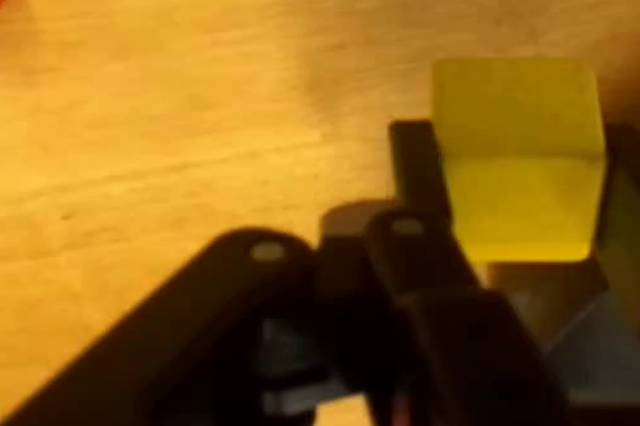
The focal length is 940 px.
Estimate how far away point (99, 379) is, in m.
0.094
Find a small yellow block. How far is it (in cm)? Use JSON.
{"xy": [516, 106], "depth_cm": 16.3}
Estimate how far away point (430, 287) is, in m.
0.111
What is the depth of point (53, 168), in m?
0.282
